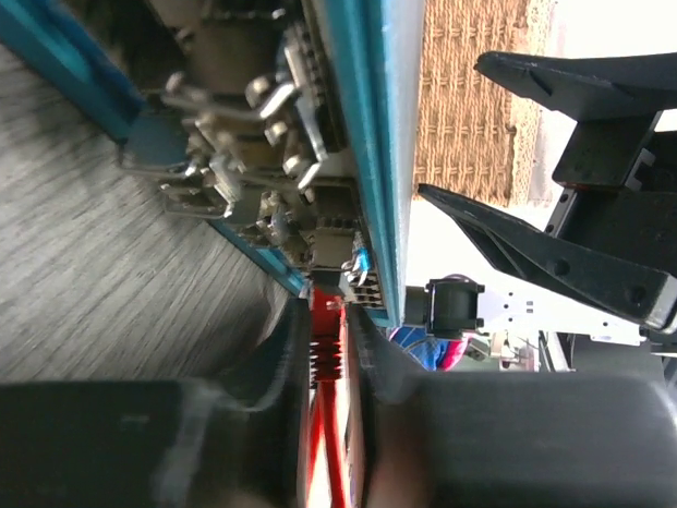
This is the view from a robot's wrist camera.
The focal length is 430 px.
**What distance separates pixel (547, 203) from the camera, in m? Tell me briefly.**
The estimated depth of pixel (547, 203) from the camera is 0.429 meters.

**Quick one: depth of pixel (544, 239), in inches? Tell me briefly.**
The range from the camera to pixel (544, 239) is 8.1 inches.

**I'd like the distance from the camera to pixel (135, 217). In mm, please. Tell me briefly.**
The range from the camera to pixel (135, 217) is 74 millimeters.

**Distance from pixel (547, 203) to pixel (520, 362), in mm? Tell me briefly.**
The Euclidean distance from pixel (520, 362) to pixel (547, 203) measures 878 millimeters.

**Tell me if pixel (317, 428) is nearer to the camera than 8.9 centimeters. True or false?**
False.

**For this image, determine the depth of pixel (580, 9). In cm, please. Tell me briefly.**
Looking through the camera, pixel (580, 9) is about 40.1 centimeters away.

